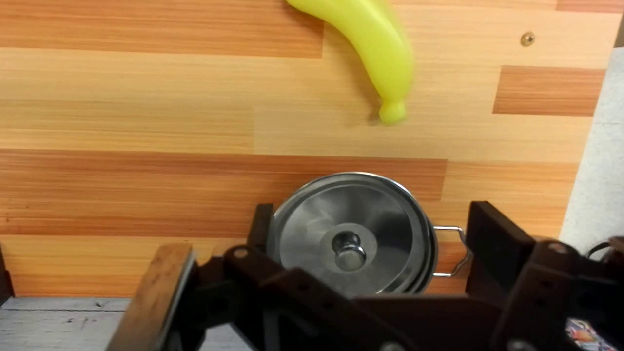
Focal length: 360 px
Q1. Point (583,227) or point (466,258), which one's closer?
A1. point (466,258)

Q2. Point (139,311) or point (240,144), which one's closer?
A2. point (139,311)

Q3. What's the depth of point (70,24) in this frame? Give it in cm. A rough figure will do.
A3. 21cm

Q4. From where this photo was taken, how far away is point (111,103)? Give it in cm. A rough figure will do.
A4. 22cm

